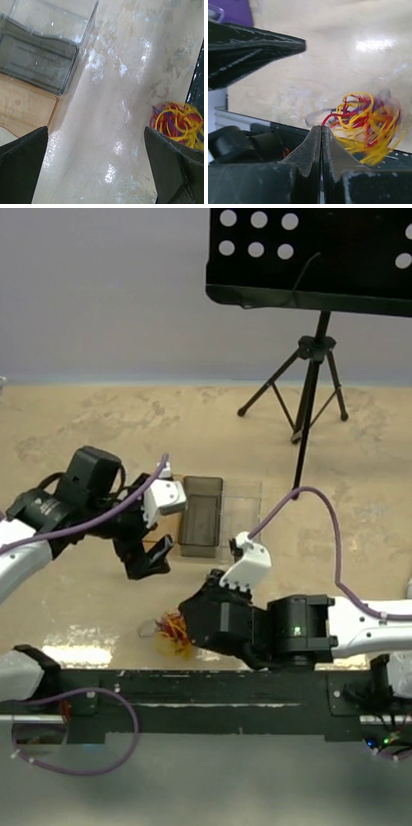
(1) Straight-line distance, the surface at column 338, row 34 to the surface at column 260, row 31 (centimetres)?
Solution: 23.2 centimetres
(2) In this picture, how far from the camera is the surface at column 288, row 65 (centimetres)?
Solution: 42.2 centimetres
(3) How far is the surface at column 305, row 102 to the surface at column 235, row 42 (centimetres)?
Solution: 28.2 centimetres
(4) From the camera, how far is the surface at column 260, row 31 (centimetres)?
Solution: 13.2 centimetres
